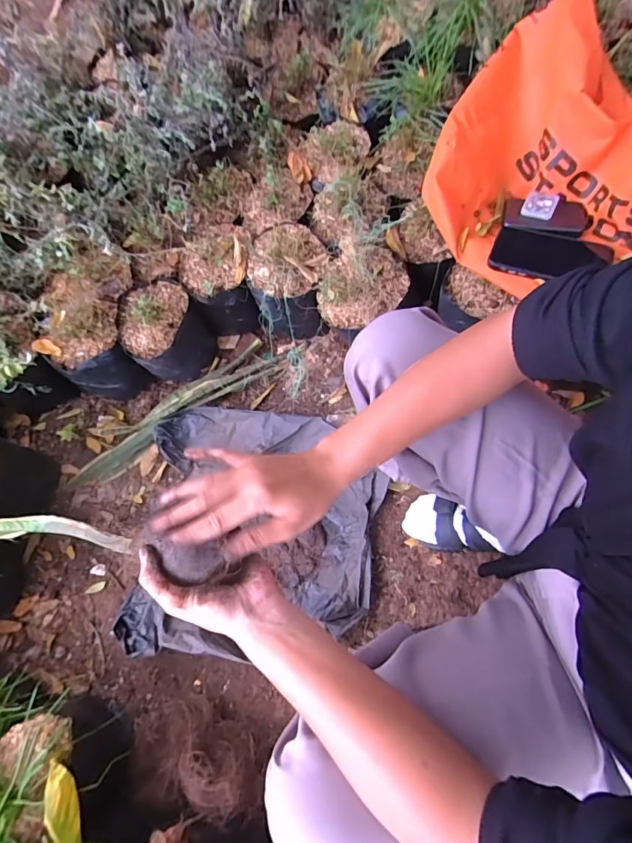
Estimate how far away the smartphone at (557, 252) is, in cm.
57.8
